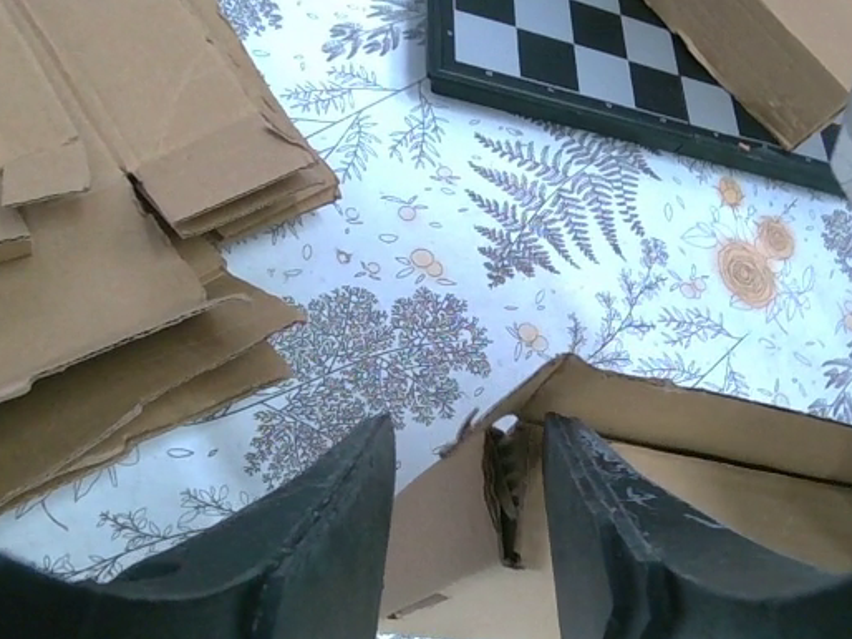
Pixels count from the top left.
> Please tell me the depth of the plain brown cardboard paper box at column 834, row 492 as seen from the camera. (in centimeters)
17.9cm
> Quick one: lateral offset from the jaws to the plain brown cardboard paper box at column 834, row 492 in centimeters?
right by 9.2cm
